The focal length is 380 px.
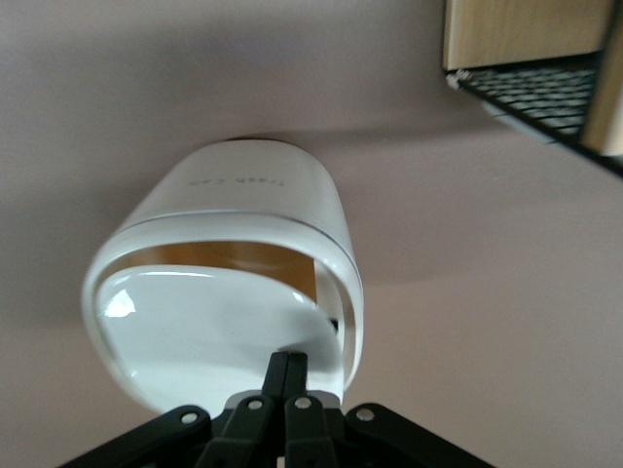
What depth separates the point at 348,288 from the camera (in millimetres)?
166

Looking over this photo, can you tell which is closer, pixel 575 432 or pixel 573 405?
pixel 573 405

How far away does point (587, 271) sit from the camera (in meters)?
0.341

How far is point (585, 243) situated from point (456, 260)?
11.3 centimetres

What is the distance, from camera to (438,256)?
32.6cm

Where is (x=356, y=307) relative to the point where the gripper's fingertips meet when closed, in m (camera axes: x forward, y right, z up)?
(0.018, 0.029, 0.020)

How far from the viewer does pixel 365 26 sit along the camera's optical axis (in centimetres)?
23.0

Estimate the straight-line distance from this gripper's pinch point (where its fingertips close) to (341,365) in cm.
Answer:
2.9

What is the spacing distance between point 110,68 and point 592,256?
1.344 ft

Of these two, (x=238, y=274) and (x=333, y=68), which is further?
(x=333, y=68)

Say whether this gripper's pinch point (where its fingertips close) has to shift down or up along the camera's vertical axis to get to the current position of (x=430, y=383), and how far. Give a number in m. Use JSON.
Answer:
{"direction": "down", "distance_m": 0.114}

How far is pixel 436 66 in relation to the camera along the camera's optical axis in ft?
0.798

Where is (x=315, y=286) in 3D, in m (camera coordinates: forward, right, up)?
(0.166, 0.000, -0.023)

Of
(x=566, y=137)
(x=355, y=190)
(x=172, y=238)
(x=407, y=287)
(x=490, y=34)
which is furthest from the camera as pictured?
(x=407, y=287)

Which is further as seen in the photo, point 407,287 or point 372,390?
point 372,390

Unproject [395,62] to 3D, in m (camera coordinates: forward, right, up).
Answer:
(0.242, 0.052, 0.111)

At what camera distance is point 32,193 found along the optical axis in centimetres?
28.1

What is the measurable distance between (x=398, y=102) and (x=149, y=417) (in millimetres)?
432

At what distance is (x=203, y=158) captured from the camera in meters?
0.226

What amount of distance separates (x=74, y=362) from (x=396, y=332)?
0.330 m

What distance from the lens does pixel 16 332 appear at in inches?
14.03

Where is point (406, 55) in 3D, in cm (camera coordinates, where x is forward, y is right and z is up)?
(23.9, 5.8, 11.5)

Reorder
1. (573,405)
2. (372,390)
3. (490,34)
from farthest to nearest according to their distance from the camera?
(573,405) > (372,390) > (490,34)

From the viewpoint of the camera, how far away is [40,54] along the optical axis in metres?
0.232

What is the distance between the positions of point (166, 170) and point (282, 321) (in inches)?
6.86

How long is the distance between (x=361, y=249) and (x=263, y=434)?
23.0cm

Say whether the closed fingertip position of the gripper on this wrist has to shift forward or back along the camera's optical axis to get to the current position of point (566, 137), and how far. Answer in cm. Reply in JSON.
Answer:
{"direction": "back", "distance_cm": 2.7}
